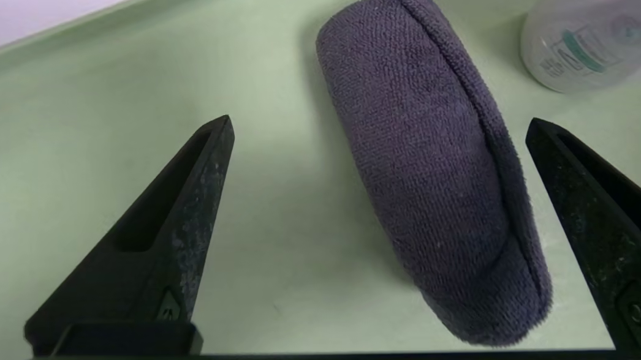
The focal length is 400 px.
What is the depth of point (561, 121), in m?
0.178
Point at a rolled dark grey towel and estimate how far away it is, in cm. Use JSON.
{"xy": [431, 164], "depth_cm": 12.8}
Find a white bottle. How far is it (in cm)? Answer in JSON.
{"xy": [621, 23], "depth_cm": 11.6}
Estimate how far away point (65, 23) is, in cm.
17.5
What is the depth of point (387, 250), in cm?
17.3
